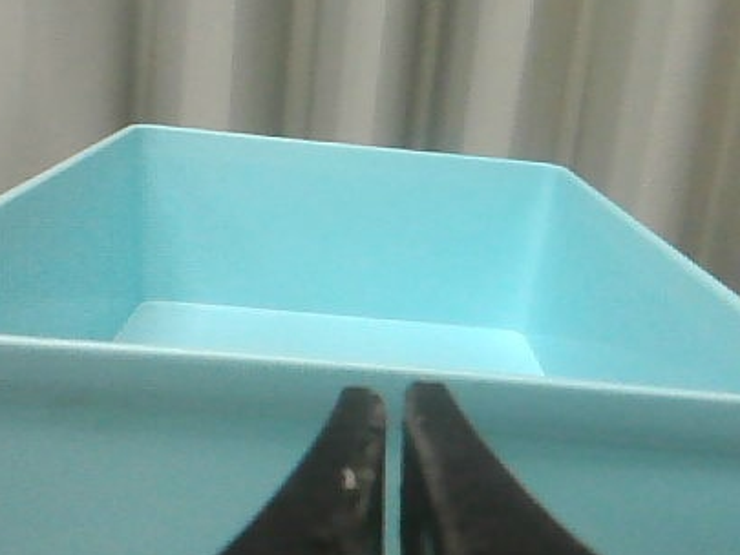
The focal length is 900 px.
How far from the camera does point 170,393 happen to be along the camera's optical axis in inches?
7.70

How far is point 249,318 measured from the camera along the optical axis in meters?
0.498

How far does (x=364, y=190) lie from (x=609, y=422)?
312 mm

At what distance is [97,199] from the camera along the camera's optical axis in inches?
16.07

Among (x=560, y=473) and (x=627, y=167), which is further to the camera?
(x=627, y=167)

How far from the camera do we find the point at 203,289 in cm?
50.9

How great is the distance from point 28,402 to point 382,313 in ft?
1.084

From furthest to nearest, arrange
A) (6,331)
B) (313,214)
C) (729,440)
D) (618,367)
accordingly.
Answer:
1. (313,214)
2. (618,367)
3. (6,331)
4. (729,440)

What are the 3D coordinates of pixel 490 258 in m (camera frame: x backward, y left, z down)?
(-0.510, -0.069, -0.011)

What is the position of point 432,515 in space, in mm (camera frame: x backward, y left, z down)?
(-81, -6, 21)

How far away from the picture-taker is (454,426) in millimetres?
98

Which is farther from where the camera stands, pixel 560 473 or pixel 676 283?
pixel 676 283

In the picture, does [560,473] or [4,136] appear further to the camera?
[4,136]

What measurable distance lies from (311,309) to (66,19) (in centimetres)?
28.7

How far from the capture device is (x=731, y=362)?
0.266 m

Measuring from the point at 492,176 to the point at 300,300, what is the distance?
129 mm

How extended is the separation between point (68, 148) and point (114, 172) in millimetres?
243

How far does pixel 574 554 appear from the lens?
7.3 centimetres

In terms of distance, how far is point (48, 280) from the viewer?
1.141ft

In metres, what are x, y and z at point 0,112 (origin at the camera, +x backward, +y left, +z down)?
(-0.644, 0.261, -0.117)

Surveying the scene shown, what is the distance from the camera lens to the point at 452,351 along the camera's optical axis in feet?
1.589

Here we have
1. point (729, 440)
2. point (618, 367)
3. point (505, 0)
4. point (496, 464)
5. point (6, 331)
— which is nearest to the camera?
point (496, 464)

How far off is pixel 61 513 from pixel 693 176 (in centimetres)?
59.1
